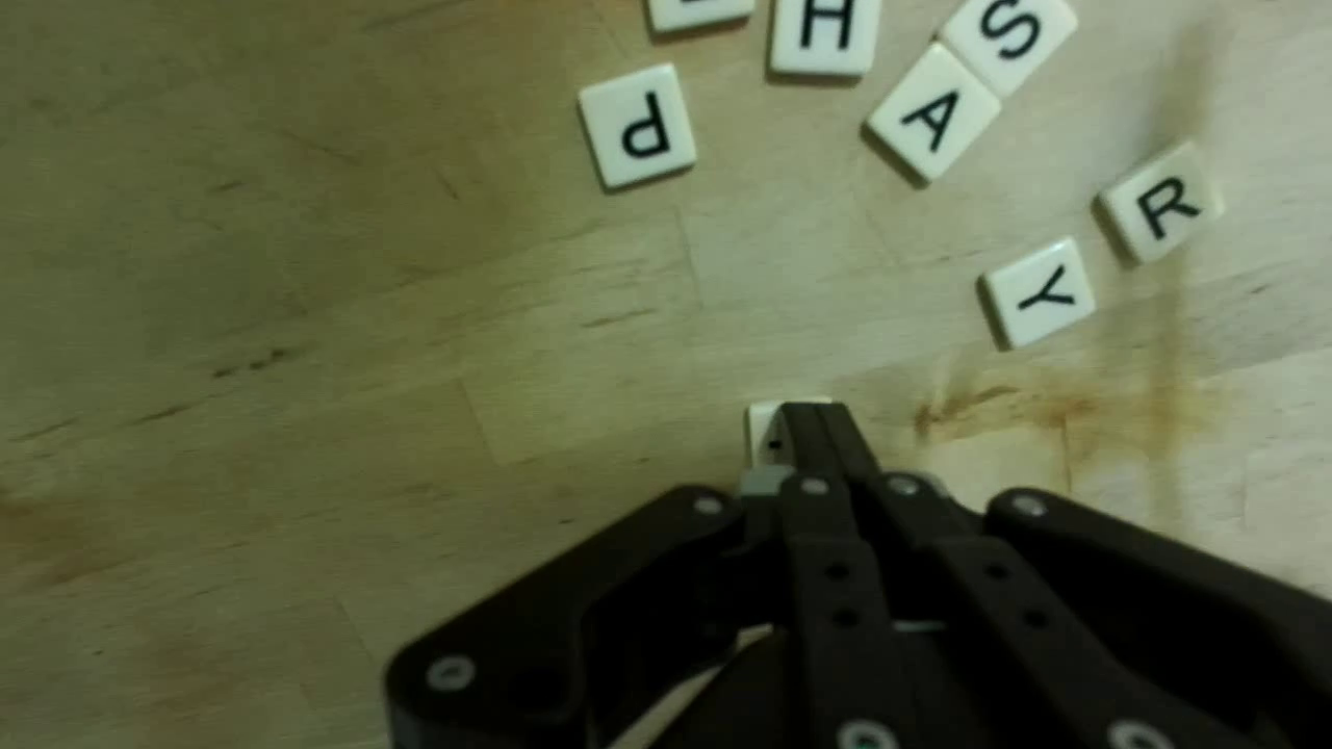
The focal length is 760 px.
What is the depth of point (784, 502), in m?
0.123
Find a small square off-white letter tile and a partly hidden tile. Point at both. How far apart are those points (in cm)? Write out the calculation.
Small square off-white letter tile: at (1043, 300), depth ≈ 16.0 cm
Partly hidden tile: at (835, 53), depth ≈ 14.0 cm
Difference in the image plane ≈ 6.5 cm
Depth difference = 16.0 − 14.0 = 2.0 cm
Straight-line distance = √(difference in the image plane² + depth difference²) = √(6.5² + 2.0²) = 6.8 cm
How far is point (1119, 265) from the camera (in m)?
0.162
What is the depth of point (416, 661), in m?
0.087
